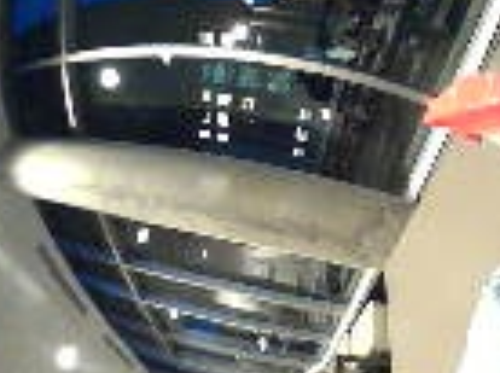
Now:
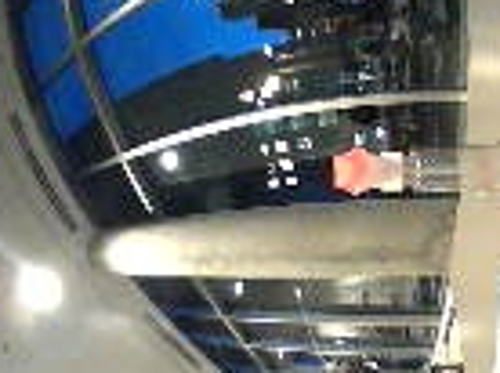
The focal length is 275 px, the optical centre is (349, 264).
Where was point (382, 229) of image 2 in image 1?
[319, 208]
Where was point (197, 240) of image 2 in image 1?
[115, 172]
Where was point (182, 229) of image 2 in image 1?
[103, 157]
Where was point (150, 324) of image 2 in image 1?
[42, 256]
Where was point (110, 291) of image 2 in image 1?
[9, 211]
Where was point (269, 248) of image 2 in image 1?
[193, 199]
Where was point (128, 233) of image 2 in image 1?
[44, 148]
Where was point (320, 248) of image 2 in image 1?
[248, 211]
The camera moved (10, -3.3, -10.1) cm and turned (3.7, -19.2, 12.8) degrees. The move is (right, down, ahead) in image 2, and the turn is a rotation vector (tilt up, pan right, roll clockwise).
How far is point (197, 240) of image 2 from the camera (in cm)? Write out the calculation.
Same point in image 1: (115, 172)
Lens distortion: too large to triangulate
Depth by eye ≈ 210.4 cm
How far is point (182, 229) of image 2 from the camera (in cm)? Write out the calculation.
Same point in image 1: (103, 157)
Lens distortion: too large to triangulate
Depth by eye ≈ 215.5 cm
